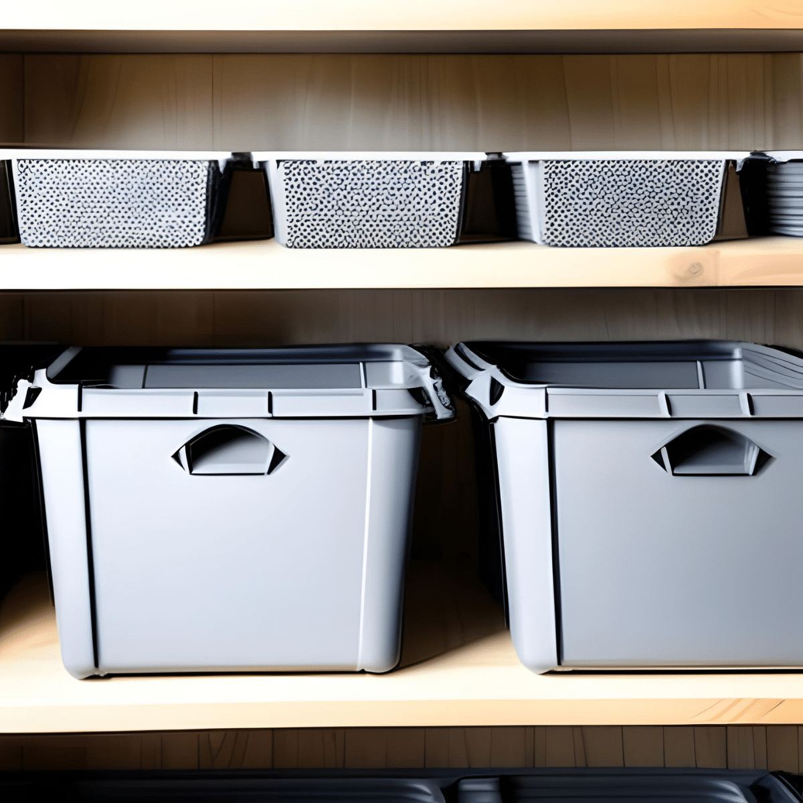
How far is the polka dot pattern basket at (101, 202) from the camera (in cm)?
82.4
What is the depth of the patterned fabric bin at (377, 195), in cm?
83.6
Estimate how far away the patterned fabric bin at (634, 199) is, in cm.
85.1
